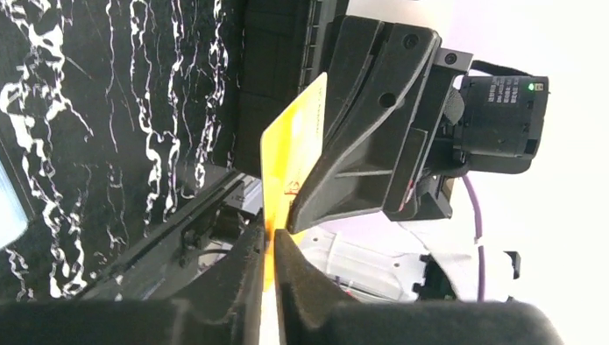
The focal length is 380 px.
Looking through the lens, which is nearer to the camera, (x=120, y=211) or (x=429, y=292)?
(x=120, y=211)

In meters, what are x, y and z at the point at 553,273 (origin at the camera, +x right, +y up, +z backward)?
(0.463, -0.190, -0.737)

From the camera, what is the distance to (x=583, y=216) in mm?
695

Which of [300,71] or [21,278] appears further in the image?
[300,71]

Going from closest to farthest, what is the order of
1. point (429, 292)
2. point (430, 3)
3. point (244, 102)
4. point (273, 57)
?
point (430, 3) < point (429, 292) < point (273, 57) < point (244, 102)

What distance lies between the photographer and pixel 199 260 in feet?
2.035

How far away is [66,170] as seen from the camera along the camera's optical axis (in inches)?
12.15

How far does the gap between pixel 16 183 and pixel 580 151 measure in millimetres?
787

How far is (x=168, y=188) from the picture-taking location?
18.79 inches

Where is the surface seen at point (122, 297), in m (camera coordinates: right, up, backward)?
(-0.224, -0.153, -0.441)

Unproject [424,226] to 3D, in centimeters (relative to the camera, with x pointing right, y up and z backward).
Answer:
(11.6, -5.3, -37.8)

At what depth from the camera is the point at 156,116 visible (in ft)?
1.345

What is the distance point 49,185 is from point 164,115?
0.158m

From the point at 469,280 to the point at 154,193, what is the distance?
14.84 inches

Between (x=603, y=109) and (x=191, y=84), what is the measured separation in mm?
639

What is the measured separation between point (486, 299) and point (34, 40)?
48.7cm

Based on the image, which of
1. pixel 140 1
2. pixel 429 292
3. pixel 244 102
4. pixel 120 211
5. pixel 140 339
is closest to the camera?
pixel 140 339

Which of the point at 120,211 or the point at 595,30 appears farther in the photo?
the point at 595,30

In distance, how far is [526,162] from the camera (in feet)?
0.920

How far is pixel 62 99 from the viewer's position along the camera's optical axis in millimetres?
287

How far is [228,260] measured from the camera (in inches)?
3.93

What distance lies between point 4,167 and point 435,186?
0.335 m

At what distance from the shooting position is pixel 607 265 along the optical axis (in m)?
0.707
